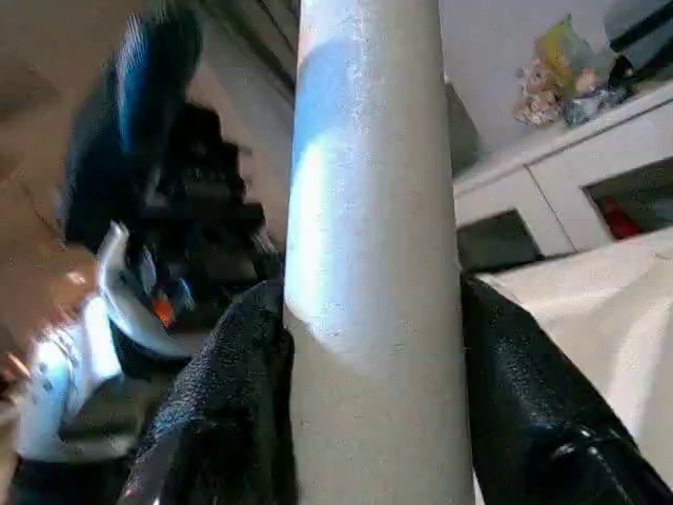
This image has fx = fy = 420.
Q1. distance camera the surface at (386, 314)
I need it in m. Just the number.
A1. 0.079

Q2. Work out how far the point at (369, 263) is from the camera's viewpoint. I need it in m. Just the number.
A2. 0.082

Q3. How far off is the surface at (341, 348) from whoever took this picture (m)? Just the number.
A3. 0.078

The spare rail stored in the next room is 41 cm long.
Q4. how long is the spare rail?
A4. 41 cm

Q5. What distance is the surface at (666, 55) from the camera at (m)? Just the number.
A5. 0.592

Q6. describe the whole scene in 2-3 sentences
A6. A pale cylindrical pole runs top to bottom through the middle of the view, between black gripper fingers. On the left is a blurry black and white robotic-looking device over a brownish background. On the right are a white cabinet with soft toys on top and a cream surface in front of it.

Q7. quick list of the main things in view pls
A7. pale pole, black gripper fingers, black and white device, white cabinet, soft toys, cream surface

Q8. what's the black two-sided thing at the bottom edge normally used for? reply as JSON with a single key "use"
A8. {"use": "gripping and holding objects"}

